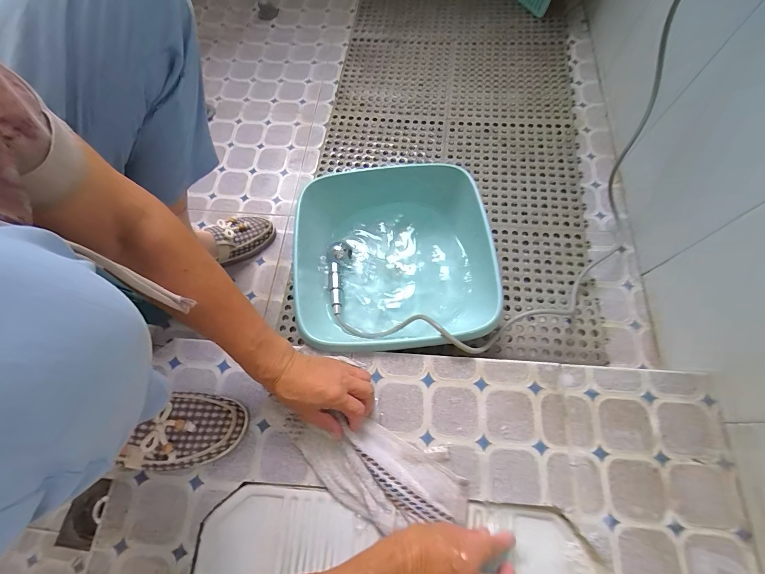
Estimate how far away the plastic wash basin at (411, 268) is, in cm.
59.1
